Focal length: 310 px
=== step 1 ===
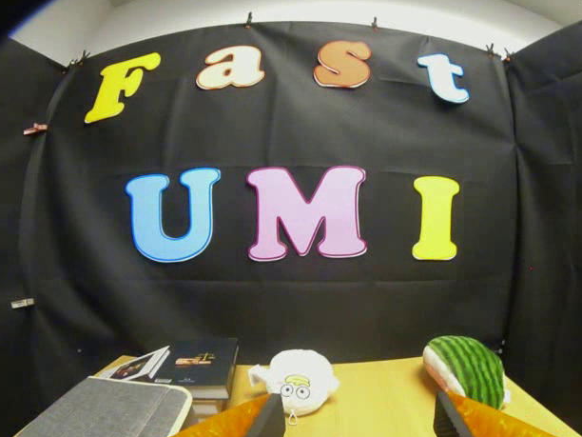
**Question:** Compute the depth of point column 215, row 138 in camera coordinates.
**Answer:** About 937 mm

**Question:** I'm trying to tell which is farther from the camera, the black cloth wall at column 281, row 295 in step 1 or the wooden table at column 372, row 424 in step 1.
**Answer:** The black cloth wall

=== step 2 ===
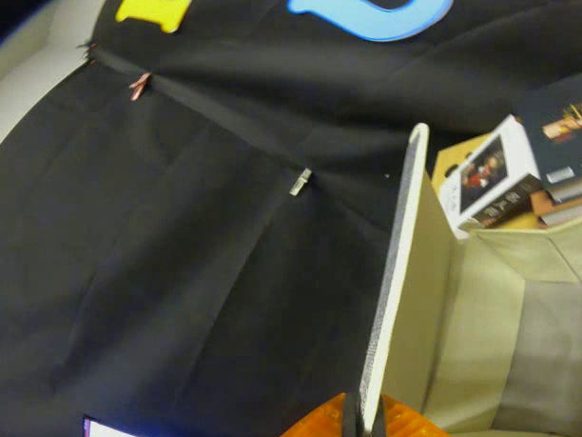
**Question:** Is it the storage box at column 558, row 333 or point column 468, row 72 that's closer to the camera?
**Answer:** The storage box at column 558, row 333

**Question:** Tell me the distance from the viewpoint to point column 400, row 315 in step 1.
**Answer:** About 890 mm

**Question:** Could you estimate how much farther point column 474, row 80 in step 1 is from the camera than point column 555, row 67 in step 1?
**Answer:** About 270 mm

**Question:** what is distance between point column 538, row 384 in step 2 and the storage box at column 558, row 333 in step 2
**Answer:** About 74 mm

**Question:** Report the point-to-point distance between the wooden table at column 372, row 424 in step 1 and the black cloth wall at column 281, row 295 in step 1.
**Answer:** About 520 mm

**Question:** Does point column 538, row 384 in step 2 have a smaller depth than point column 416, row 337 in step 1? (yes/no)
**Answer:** Yes

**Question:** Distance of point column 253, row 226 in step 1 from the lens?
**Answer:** About 922 mm

